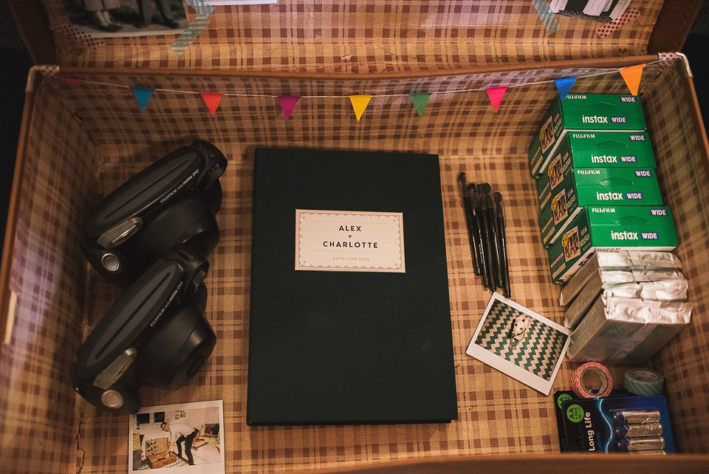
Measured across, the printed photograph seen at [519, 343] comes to 10.4 centimeters.
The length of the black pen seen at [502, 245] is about 12.5 centimeters.
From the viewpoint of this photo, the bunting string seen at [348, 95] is 89.4 centimeters away.
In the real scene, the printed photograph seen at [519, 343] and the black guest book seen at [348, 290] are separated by 20.5 centimeters, point to point.
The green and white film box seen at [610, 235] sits 83.8 centimeters from the camera.
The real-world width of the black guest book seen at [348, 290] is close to 21.8 centimeters.
